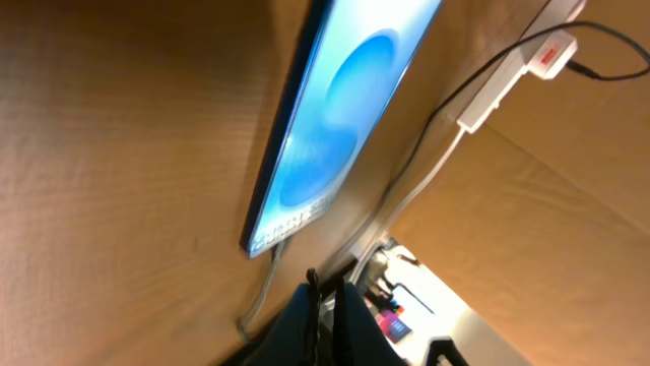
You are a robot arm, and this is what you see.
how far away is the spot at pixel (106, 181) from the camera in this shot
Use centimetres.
8.5 centimetres
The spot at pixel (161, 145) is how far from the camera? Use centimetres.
9.1 centimetres
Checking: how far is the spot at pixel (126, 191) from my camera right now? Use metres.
0.093 metres
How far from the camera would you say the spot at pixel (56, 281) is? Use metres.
0.096 metres
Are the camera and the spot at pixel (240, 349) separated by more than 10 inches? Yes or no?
yes
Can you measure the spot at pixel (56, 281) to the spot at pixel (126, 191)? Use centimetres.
3.5 centimetres
